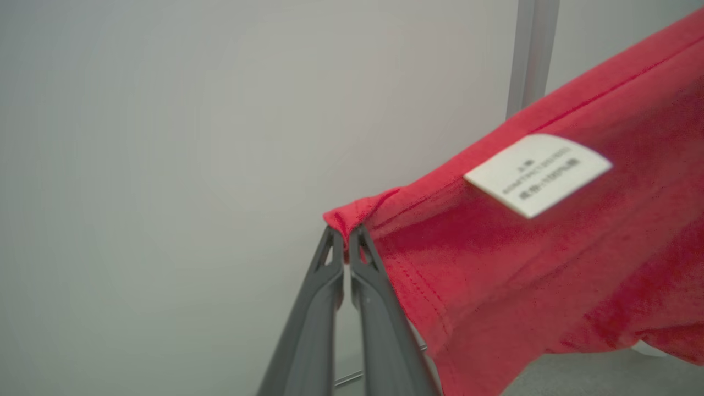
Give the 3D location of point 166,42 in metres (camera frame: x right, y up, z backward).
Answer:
(-0.153, 0.126, -0.218)

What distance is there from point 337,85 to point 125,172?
0.744 ft

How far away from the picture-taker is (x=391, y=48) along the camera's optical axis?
0.282 meters

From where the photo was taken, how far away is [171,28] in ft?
0.706

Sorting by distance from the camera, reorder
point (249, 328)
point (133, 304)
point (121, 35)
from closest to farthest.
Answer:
point (121, 35), point (133, 304), point (249, 328)

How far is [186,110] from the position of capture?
249 mm

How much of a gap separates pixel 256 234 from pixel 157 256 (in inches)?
4.50

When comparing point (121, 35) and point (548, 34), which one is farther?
point (548, 34)

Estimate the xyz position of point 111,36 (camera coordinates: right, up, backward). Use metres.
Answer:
(-0.189, 0.125, -0.204)

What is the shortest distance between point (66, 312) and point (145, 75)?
0.317 meters

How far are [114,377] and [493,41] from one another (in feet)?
2.345

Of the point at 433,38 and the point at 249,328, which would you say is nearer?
the point at 433,38

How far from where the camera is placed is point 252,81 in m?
0.256

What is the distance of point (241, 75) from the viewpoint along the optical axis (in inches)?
9.85

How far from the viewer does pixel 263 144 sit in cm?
28.8

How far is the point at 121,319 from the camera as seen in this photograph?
1.129 ft

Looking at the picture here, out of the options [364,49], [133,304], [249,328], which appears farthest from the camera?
[249,328]

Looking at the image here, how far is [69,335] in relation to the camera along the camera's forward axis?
0.337 m

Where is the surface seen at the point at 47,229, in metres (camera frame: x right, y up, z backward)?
(-0.305, -0.035, -0.257)

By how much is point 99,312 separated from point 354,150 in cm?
37.8

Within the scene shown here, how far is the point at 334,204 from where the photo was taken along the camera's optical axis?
353mm

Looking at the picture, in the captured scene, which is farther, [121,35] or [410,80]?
[410,80]
